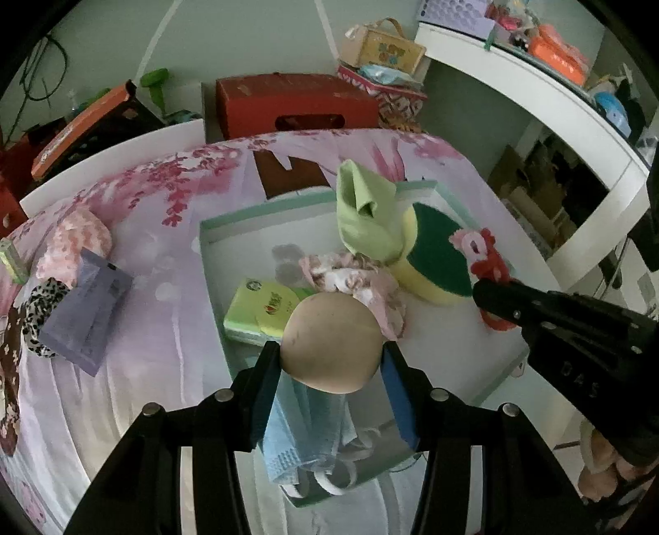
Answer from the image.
Seen from the camera, the surface at 128,365 lies at a depth of 148 mm.
The camera sees the surface at 260,308 at a depth of 169 mm.
In camera coordinates, the surface at 308,311 has a depth of 115 mm.
The depth of the surface at 519,258 is 299 mm.
